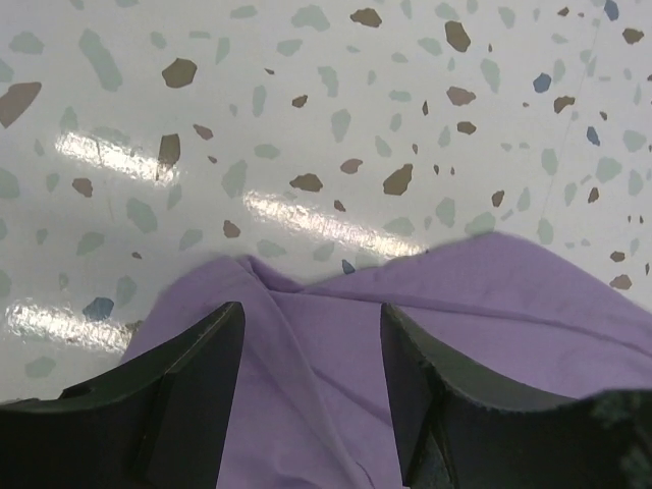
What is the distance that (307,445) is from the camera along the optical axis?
23.6 centimetres

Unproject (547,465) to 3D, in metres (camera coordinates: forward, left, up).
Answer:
(0.044, -0.024, -0.024)

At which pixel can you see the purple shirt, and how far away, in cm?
(489, 316), 27.2 cm

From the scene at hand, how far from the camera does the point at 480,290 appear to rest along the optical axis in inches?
10.57

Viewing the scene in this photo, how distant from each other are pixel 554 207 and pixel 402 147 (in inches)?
4.85

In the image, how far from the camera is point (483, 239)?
10.49 inches

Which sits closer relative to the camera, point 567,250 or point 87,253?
point 87,253

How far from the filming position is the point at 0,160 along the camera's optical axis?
0.644ft

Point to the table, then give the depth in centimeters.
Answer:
(306, 102), 23.3 centimeters

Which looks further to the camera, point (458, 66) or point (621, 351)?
point (621, 351)

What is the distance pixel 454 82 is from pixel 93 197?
0.23m

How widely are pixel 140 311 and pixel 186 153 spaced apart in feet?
0.30

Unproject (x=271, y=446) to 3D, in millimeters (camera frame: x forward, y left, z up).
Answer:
(228, 35, -115)

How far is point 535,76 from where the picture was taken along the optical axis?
27.1cm

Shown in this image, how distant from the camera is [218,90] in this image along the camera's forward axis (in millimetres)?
220

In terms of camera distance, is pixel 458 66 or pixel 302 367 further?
pixel 458 66

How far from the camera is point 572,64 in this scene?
0.913 feet

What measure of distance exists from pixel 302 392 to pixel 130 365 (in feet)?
0.51

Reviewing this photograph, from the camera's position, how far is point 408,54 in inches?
9.74
